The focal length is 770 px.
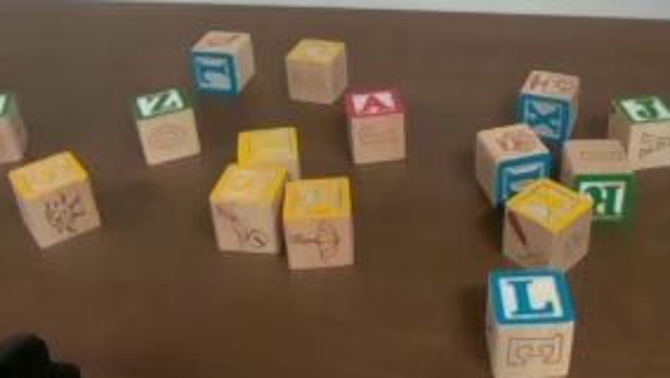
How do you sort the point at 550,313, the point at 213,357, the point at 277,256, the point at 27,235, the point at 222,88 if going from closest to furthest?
the point at 550,313 → the point at 213,357 → the point at 277,256 → the point at 27,235 → the point at 222,88

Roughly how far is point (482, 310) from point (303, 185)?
0.104 meters

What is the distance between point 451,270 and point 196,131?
0.201 meters

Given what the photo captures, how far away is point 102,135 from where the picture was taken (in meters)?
0.491

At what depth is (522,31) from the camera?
22.70 inches

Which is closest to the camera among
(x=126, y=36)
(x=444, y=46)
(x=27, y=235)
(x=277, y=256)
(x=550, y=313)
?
(x=550, y=313)

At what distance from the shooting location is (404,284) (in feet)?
1.187

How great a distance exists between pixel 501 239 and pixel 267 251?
11.5 centimetres

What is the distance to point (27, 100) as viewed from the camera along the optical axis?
535 mm

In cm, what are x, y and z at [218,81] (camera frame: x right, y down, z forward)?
(-7.6, -7.2, 51.6)

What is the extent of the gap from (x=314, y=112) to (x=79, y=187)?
6.19 inches

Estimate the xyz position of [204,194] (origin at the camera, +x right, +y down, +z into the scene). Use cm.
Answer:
(-6.9, 0.2, 43.1)

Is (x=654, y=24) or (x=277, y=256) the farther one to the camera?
(x=654, y=24)

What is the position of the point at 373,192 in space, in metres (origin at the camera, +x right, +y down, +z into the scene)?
(0.022, 0.001, 0.421)

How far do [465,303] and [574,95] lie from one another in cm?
15.6

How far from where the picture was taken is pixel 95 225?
16.36 inches

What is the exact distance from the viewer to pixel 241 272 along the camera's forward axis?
0.378m

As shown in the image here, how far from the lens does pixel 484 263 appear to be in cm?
36.9

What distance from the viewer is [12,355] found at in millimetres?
87

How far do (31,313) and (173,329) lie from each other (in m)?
0.067

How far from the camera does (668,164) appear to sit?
41.9 cm

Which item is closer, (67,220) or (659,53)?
(67,220)

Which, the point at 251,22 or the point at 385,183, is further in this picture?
the point at 251,22
